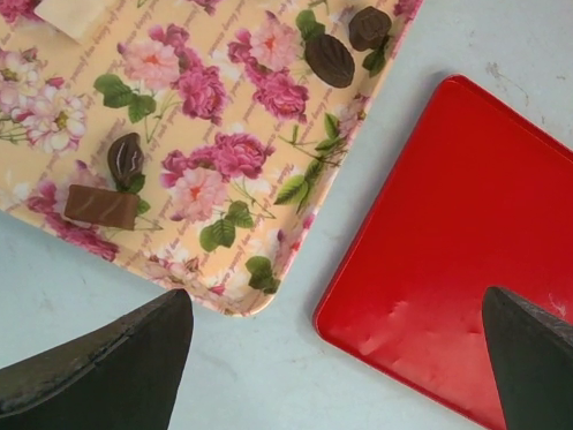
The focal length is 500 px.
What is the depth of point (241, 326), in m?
0.30
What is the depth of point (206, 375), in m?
0.30
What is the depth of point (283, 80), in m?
0.32
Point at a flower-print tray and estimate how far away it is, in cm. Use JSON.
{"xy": [188, 74], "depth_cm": 30.3}
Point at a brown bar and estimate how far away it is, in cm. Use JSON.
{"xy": [100, 206], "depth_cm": 27.9}
